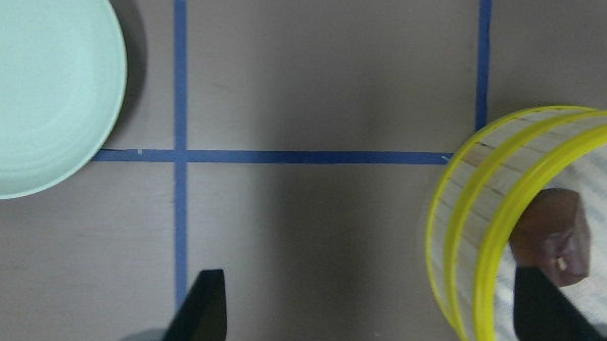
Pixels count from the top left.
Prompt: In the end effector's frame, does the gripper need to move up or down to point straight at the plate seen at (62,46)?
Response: up

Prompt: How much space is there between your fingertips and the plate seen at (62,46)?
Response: 31.8 cm

